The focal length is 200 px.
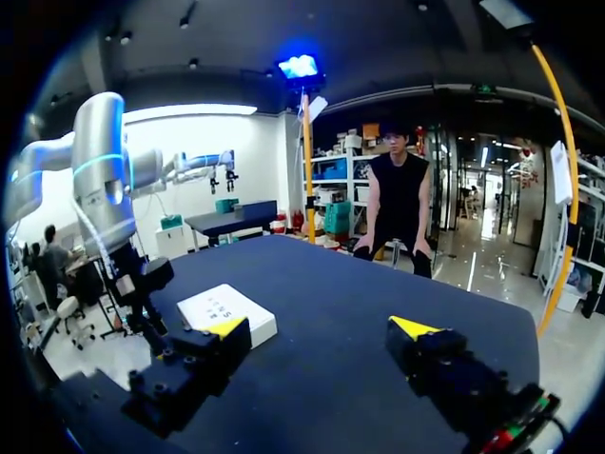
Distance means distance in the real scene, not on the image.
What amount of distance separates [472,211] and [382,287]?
558.3 centimetres

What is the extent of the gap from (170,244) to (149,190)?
1.28m

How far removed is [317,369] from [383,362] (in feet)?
0.36

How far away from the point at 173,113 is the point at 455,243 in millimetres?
5435

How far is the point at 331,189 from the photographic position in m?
3.29

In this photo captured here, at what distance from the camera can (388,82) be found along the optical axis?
2285mm

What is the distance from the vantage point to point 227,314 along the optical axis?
34.9 cm

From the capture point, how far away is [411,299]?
0.41 metres

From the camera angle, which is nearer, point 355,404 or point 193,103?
point 355,404

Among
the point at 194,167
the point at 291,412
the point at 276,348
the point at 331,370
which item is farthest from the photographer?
the point at 194,167

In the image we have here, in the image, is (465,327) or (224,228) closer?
(465,327)

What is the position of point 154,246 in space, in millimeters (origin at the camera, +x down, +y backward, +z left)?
(250, -2594, 2430)

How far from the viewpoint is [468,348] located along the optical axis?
21.3 cm

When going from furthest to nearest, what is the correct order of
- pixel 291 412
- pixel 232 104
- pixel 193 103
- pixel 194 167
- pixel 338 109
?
pixel 338 109 → pixel 232 104 → pixel 193 103 → pixel 194 167 → pixel 291 412

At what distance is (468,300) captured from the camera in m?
0.35

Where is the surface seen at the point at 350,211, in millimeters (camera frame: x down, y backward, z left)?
(-248, -3113, -763)

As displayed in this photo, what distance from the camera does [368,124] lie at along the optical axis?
8.685 feet

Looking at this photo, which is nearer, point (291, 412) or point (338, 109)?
point (291, 412)

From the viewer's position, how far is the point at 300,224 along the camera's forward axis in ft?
13.10

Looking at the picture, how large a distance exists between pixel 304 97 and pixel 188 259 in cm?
114.2

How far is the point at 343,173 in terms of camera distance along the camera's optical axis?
3130mm

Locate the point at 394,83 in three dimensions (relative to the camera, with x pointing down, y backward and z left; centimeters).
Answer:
(-228.1, -225.8, -135.3)

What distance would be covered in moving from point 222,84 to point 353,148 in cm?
262.1
